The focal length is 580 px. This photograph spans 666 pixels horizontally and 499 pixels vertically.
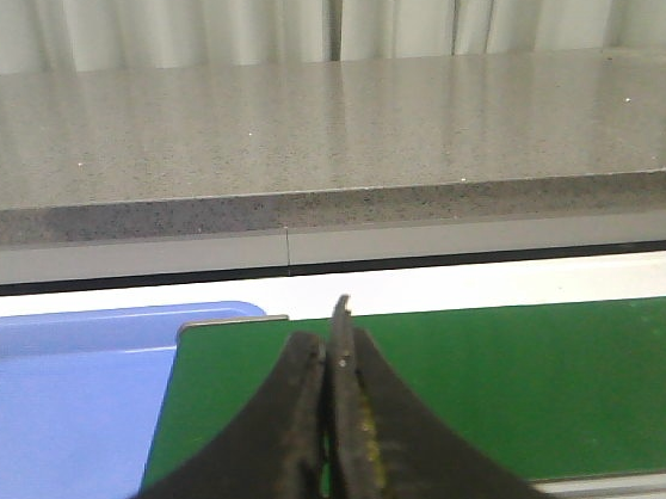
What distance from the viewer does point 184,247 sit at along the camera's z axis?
591 millimetres

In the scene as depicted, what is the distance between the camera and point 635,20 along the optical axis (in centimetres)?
111.7

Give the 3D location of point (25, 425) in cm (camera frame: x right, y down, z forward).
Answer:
(-22.3, 12.8, 43.0)

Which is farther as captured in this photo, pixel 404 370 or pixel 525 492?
pixel 404 370

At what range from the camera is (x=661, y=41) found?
1129 mm

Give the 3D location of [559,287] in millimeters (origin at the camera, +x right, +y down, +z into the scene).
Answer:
(221, 37, 579)

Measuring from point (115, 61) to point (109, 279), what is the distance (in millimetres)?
652

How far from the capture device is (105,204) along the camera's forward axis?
552 millimetres

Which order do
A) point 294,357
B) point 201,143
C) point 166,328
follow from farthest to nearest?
point 201,143, point 166,328, point 294,357

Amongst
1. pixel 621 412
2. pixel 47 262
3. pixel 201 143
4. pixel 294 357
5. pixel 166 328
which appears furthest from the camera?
pixel 201 143

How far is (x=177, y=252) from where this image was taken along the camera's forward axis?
593 mm

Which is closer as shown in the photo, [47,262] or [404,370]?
[404,370]

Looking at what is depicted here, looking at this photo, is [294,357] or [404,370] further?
[404,370]

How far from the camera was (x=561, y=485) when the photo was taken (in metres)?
0.30

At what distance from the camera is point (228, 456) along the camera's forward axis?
0.07 m

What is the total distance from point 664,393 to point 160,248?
1.466ft

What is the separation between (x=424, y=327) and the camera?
0.41 m

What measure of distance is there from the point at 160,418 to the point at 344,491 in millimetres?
296

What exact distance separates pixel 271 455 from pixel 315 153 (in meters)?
0.60

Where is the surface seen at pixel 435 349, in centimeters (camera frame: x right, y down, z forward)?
(6.7, 6.6, 39.0)

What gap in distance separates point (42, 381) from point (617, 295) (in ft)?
1.68

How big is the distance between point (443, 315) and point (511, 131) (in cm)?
37.3

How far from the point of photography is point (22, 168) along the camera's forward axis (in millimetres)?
638
